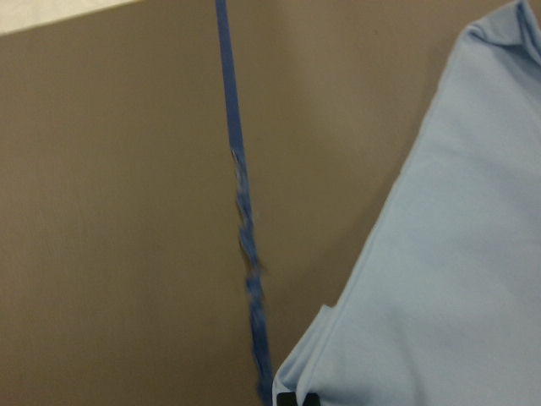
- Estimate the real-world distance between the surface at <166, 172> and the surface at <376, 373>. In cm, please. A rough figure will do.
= 18
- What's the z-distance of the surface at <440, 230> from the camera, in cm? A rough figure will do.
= 23
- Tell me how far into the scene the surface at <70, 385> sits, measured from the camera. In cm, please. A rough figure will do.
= 22
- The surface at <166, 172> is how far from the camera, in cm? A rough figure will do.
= 27
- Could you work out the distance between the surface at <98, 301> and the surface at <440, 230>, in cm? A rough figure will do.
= 21
